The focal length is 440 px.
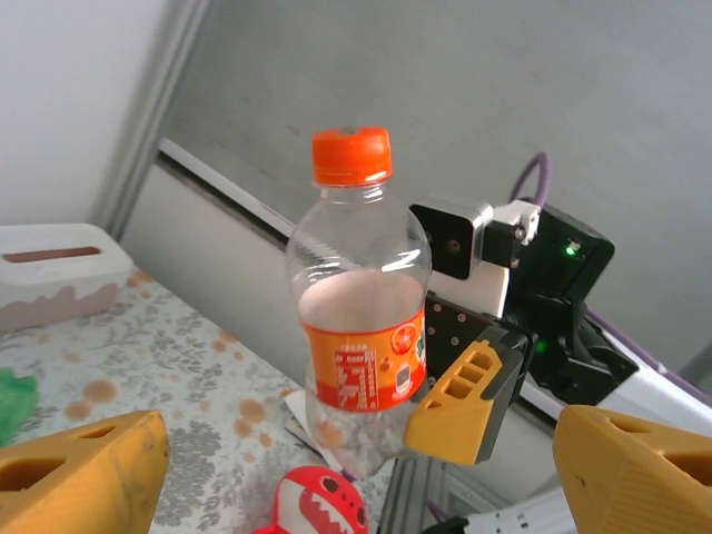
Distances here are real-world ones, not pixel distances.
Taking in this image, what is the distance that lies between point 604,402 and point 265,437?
0.483 meters

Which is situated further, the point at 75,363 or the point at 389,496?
the point at 389,496

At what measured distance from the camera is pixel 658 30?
62.0 cm

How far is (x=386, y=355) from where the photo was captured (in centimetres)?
17.7

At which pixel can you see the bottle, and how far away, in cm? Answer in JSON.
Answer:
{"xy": [358, 323], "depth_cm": 17.0}

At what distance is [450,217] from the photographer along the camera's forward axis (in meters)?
0.234

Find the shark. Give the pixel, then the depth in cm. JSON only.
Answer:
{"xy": [317, 502], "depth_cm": 51.1}

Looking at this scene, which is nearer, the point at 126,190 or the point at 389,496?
the point at 389,496

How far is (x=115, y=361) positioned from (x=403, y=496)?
49.8 cm

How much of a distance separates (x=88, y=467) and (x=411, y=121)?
742mm

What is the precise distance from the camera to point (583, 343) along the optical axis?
32.8 centimetres

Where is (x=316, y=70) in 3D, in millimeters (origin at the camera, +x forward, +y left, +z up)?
(759, 60, 342)

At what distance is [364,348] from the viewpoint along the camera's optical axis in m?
0.174

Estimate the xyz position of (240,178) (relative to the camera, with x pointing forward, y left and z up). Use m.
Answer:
(0.851, 0.215, 0.173)

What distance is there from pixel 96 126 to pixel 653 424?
0.890m

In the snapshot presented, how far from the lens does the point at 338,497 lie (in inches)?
20.74

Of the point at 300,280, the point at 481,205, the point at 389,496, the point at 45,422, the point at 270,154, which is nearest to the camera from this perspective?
the point at 300,280

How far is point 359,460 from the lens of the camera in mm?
205

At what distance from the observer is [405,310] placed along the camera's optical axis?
0.572 feet
